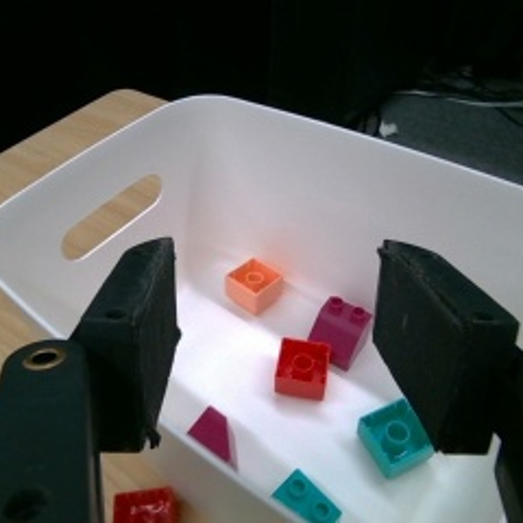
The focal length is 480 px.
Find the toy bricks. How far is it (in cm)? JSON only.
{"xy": [301, 367], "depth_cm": 30.9}
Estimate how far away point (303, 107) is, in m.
1.540
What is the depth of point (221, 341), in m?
0.344
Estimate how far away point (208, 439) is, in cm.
25.7
